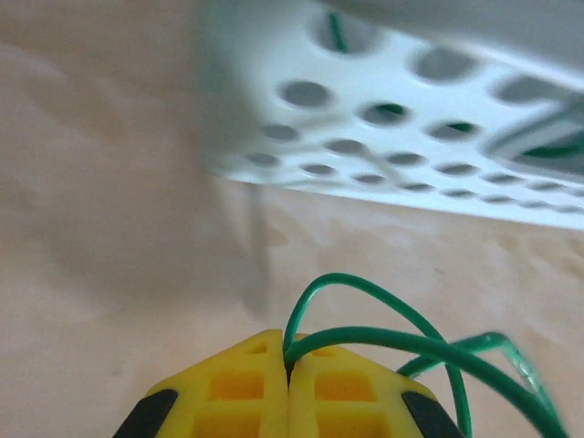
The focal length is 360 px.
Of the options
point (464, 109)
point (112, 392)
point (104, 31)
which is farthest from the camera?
point (104, 31)

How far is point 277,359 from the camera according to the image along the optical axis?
0.08m

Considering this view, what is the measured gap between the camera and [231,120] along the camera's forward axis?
2.82 inches

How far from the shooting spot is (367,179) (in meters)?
0.10

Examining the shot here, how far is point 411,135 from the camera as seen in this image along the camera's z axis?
2.76 inches

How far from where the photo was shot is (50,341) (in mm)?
87

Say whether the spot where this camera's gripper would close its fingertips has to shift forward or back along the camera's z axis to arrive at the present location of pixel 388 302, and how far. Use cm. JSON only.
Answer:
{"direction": "forward", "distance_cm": 2.0}

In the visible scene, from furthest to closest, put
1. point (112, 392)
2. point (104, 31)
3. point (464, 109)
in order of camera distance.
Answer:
point (104, 31) > point (112, 392) > point (464, 109)

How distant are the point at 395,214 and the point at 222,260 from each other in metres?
0.06

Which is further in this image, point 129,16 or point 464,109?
point 129,16

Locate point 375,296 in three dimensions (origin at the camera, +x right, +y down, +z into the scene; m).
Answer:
(0.028, 0.023, 0.113)

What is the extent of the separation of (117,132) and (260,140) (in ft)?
0.17

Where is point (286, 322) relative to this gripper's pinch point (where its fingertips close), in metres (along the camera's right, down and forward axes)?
(-0.001, -0.005, 0.012)

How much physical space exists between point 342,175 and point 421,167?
0.02 meters

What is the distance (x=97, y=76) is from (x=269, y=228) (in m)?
0.07

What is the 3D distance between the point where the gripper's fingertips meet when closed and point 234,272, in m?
0.03

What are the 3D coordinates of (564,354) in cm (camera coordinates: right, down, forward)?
(10.5, 5.0, 13.3)

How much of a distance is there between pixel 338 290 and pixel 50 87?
0.339 feet

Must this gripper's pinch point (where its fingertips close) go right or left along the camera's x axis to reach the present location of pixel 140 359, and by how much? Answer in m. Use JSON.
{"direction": "left", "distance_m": 0.038}

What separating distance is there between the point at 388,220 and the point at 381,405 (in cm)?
7.4

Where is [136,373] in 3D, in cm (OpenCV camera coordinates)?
(-3.8, 3.9, 9.1)

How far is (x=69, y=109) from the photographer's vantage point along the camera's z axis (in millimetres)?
101

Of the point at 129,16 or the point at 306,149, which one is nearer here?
the point at 306,149

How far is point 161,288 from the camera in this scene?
97mm

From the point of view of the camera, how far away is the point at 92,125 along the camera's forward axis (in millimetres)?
102

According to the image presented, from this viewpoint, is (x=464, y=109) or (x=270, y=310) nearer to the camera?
(x=464, y=109)

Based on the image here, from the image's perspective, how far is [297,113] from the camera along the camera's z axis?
6.5cm
